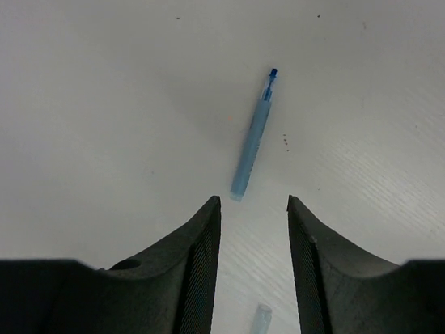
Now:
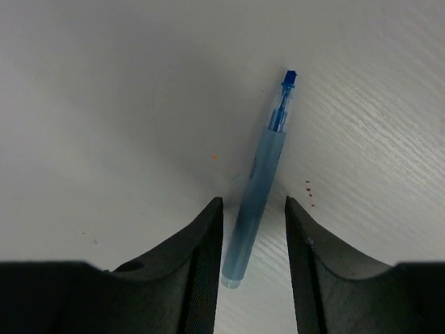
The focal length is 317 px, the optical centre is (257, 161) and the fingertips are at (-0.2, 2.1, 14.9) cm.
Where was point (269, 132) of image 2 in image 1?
[260, 101]
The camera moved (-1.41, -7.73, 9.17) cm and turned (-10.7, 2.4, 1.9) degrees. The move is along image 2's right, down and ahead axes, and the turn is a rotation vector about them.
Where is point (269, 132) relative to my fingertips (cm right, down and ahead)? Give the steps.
In image 1: (260, 101)
Lens distortion: small
Corrected for the turn = (260, 101) rotated by (10.7, -2.4, -1.9) degrees = (243, 37)
Disparity in y = 37 - 132 = -95 px
Pixels from centre = 37 - 161 = -124 px
Depth = (focal length * move down - pixels from centre * move ahead) / disparity = (317 * (-7.73) - (-124) * 9.17) / (-95) = (-2450.41 - (-1137.08)) / (-95) = -1313.33 / (-95) = 13.8 cm
Right of the camera = (x - centre x) * depth / focal length = (269 - 257) * 13.8 / 317 = 0.5 cm
Down from the camera = (y - centre y) * depth / focal length = (132 - 161) * 13.8 / 317 = -1.3 cm
Offset = (right, down, depth) - fingertips = (0.5, -1.3, 13.8) - (-0.2, 2.1, 14.9) = (0.7, -3.4, -1.1) cm
Is that point where the fingertips would close? no
